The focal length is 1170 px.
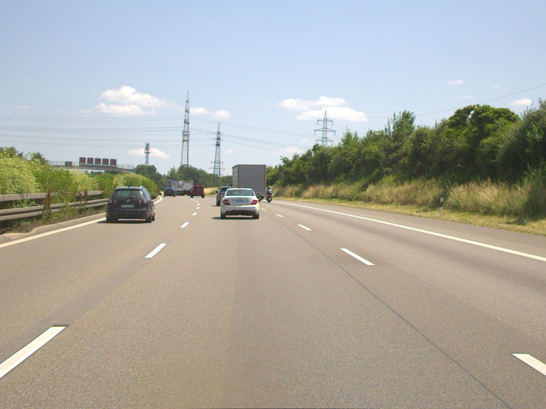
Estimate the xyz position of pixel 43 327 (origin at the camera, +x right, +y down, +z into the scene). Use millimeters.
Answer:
(-2434, 1300, 12423)

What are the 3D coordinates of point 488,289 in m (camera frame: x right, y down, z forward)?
(3.24, 1.27, 17.58)

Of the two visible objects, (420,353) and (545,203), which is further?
(545,203)

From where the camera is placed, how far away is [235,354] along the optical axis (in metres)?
10.6

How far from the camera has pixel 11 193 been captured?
114 feet

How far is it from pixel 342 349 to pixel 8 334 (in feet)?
11.2

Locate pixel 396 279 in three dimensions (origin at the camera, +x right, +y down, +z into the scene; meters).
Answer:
(2.02, 1.22, 19.15)

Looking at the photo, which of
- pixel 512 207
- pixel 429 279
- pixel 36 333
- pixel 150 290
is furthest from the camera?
pixel 512 207

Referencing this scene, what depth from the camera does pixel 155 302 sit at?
15.1 metres

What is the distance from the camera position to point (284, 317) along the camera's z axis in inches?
543

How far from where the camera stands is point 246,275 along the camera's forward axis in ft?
64.4

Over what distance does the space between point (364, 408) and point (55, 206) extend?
32406 millimetres

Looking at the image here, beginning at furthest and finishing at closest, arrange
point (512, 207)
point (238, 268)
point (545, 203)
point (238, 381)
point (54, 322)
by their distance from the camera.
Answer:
1. point (512, 207)
2. point (545, 203)
3. point (238, 268)
4. point (54, 322)
5. point (238, 381)

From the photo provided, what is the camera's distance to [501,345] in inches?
445

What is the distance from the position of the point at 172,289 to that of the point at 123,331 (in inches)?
188

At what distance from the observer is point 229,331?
40.3 feet

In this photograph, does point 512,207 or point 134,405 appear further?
point 512,207

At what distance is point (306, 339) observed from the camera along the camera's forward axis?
38.3ft

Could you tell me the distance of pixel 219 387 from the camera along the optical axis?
890 cm

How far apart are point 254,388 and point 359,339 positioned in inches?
123

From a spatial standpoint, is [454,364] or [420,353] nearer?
[454,364]

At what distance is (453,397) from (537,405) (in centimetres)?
69

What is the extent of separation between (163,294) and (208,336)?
448 centimetres
